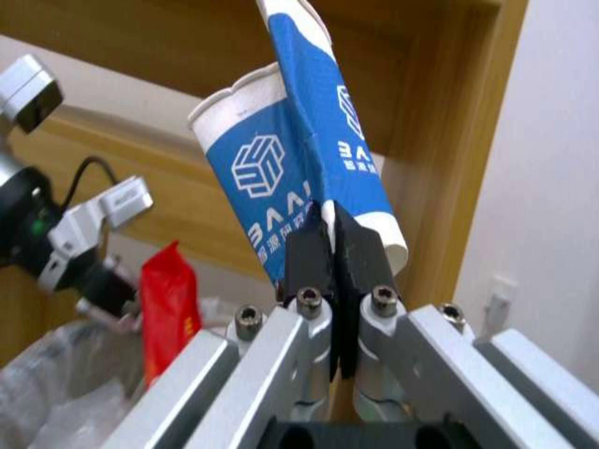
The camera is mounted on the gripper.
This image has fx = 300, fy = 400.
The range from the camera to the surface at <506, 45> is 29.8 centimeters.
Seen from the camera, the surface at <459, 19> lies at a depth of 39.3 centimeters.
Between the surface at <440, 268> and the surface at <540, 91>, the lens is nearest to the surface at <440, 268>.
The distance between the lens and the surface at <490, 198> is 98.6 centimeters.
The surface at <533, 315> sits 102.1 centimeters from the camera.
